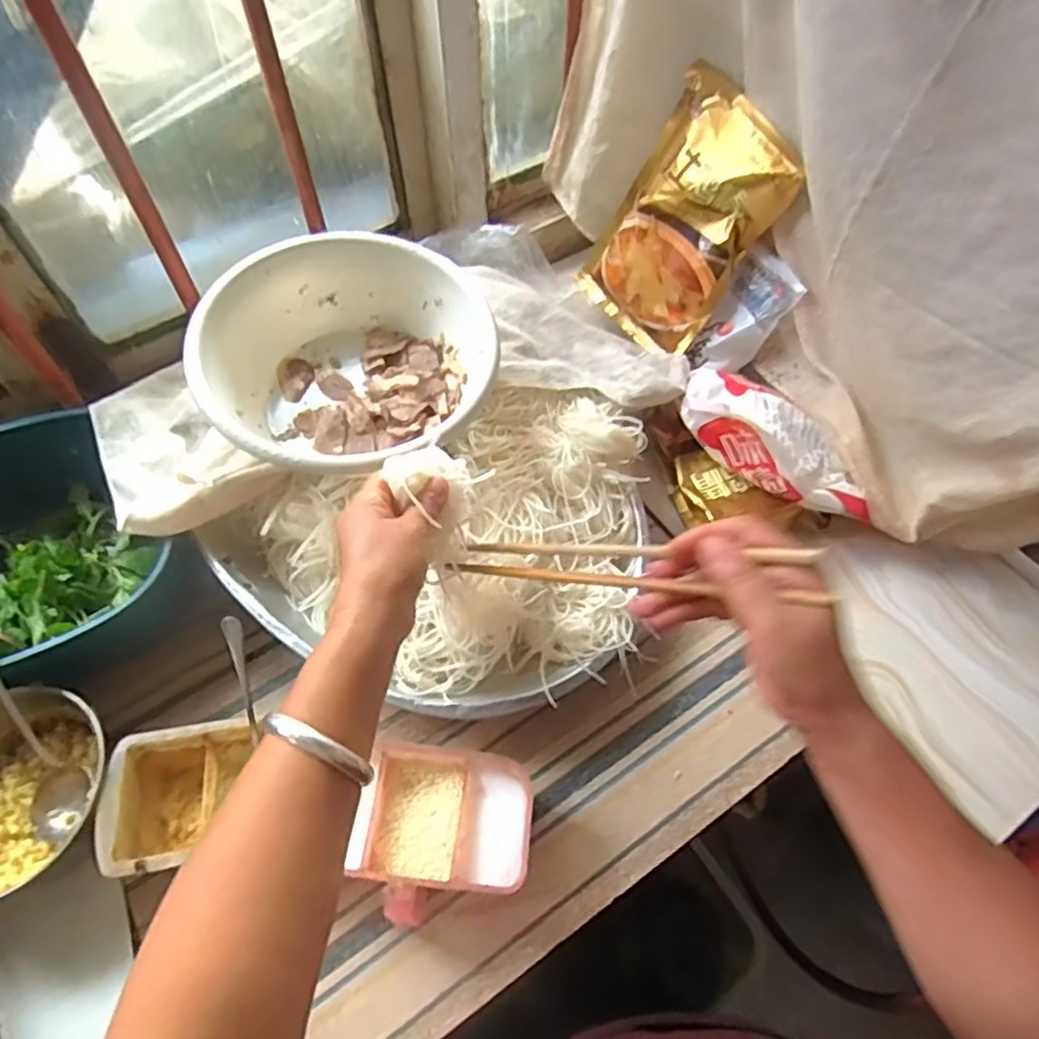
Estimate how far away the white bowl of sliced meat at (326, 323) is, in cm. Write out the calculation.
Endpoints: (182, 352), (499, 352)
Real span ≈ 28.9 cm
Span in the image = 499 − 182 = 317 px
Focal length ≈ 680 px
Distance = focal length × real span ÷ span in the image = 680 × 28.9 ÷ 317 = 62.0 cm
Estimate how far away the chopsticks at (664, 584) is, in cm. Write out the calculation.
Endpoints: (448, 567), (832, 594)
Real span ≈ 23.9 cm
Span in the image = √((832 − 448)² + (594 − 567)²) = 385 px
Distance = focal length × real span ÷ span in the image = 680 × 23.9 ÷ 385 = 42.2 cm
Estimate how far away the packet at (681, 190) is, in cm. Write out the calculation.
Endpoints: (755, 107), (632, 339)
Real span ≈ 29.5 cm
Span in the image = √((755 − 632)² + (339 − 107)²) = 263 px
Distance = focal length × real span ÷ span in the image = 680 × 29.5 ÷ 263 = 76.3 cm
